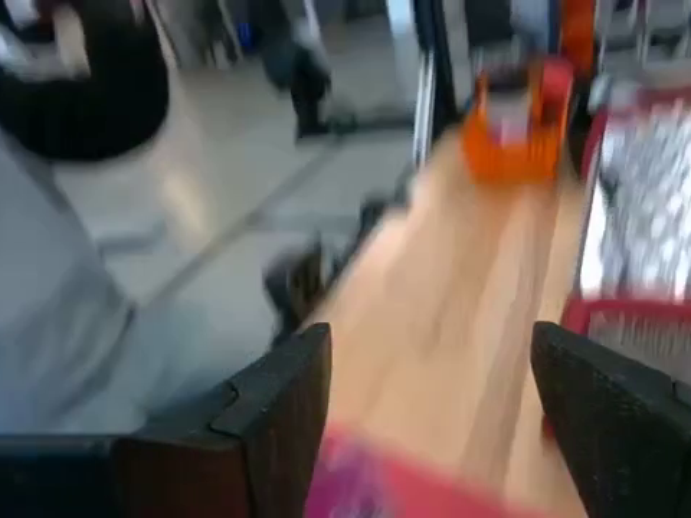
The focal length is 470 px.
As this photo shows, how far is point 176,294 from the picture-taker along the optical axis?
2192 millimetres

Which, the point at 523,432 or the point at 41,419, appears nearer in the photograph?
the point at 523,432

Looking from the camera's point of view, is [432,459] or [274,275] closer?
[432,459]

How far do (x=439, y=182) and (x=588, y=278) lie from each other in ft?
1.183

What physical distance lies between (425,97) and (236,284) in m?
1.604

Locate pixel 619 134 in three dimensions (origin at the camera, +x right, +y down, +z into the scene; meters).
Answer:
(0.193, -0.088, 0.309)

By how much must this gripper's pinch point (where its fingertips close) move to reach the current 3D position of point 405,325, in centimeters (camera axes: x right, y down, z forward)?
(2.9, 3.5, 26.4)

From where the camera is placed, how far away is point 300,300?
1.300ft

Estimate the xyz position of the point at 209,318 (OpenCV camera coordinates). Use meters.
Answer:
(-0.259, 0.115, 0.917)

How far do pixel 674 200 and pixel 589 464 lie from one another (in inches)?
9.04

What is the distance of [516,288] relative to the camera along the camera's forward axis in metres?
0.372

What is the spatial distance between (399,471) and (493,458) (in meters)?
0.054

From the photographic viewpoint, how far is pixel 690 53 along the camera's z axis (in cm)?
54.5

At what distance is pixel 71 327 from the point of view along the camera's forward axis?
2.600ft

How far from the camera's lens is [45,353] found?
75.1cm

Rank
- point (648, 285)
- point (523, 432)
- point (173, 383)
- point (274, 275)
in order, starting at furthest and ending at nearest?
point (173, 383), point (274, 275), point (523, 432), point (648, 285)

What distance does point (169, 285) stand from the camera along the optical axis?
7.473 feet

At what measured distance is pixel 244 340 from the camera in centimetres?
87.0

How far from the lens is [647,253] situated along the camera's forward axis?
0.227 m

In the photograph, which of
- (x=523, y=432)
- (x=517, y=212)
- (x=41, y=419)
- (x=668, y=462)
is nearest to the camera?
(x=668, y=462)

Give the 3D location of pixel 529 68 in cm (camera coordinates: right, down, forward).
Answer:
(20.1, -20.9, 49.1)

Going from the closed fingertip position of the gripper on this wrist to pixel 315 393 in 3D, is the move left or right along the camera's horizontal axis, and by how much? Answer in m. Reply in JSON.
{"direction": "left", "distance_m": 0.025}

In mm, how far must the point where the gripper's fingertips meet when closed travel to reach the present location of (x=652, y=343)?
161

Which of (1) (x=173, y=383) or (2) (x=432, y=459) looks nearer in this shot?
(2) (x=432, y=459)

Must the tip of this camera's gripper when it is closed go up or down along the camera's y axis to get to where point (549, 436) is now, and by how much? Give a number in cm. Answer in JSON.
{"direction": "down", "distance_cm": 8.3}

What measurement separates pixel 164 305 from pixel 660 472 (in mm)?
968

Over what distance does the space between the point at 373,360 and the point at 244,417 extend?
0.959 feet
